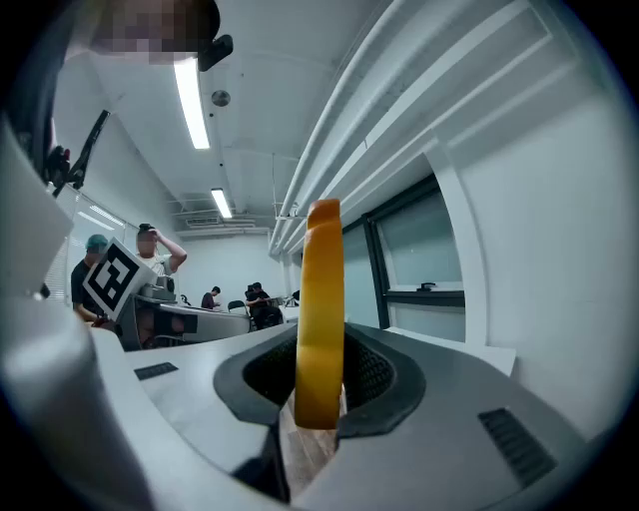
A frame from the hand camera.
Prompt: Determine whether point (380,282) is positioned at a distance of less than 0.7 meters from the camera.
Response: No.

Prompt: Need depth of point (238,272) from the camera. A rough figure will do.
Response: Roughly 3.9 meters.

Prompt: Distance to point (282,224) exceeds distance to the slice at (322,309) by how much? A rough figure will do.
Response: Depth difference is 2.1 meters.

Prompt: Given point (194,153) and point (354,142), return the one farther from the camera.
Response: The more distant is point (194,153).

Prompt: distance from point (269,186) to the slice at (322,309)? A rough figure will do.
Response: ~3.4 meters

